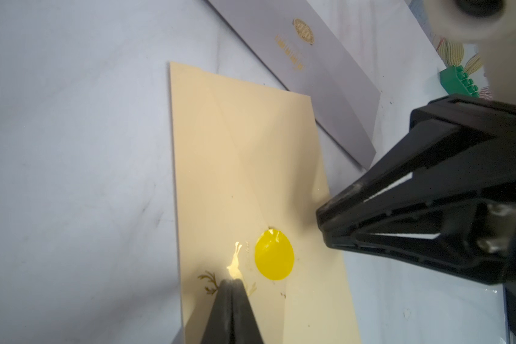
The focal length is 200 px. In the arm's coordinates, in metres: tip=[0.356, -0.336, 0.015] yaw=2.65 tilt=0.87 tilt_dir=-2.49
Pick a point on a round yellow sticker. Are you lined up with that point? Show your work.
Round yellow sticker: pixel (274, 254)
Spot straight below the gripper: (227, 289)
Gap right in the image ~ 0.029 m
Gap up in the image ~ 0.016 m
Image right, in the arm's axes = (cos(yaw), sin(yaw)) = (cos(2.65), sin(2.65)) = (-0.882, 0.472)
Image up, in the arm's axes = (-sin(yaw), cos(yaw)) = (-0.472, -0.882)
Move = gap right * image right + gap up * image up = 0.029 * (-0.882, 0.472) + 0.016 * (-0.472, -0.882) = (-0.033, 0.000) m
Goal = tip + move = (0.356, -0.336) + (-0.033, 0.000) = (0.323, -0.336) m
Length of the move = sqrt((-0.033)**2 + 0.000**2) = 0.033 m
Lined up (within 0.02 m)? 0.033 >= 0.02, so no
